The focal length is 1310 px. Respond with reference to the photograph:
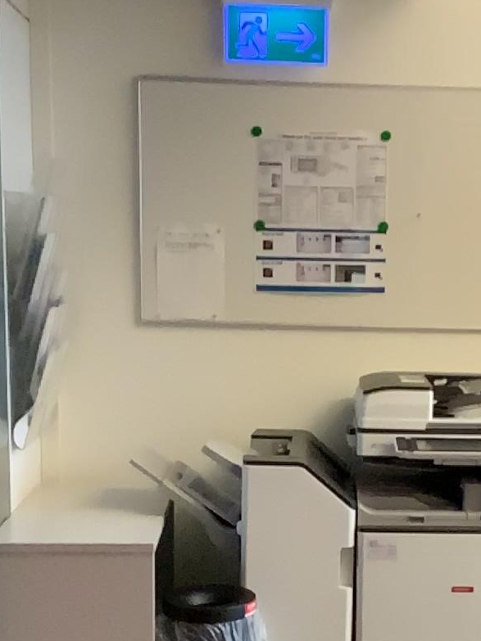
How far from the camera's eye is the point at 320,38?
4071 millimetres

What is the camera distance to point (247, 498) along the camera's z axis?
3632mm

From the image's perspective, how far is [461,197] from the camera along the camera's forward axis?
4105mm

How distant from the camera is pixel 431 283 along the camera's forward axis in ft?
13.5

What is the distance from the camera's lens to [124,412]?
13.7ft

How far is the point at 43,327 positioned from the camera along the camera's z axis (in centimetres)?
391

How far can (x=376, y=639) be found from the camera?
351 cm

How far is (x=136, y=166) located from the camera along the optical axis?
412 cm

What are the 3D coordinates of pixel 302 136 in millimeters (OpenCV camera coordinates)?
(194, -564, 4097)

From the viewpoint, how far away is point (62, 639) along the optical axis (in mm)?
3337
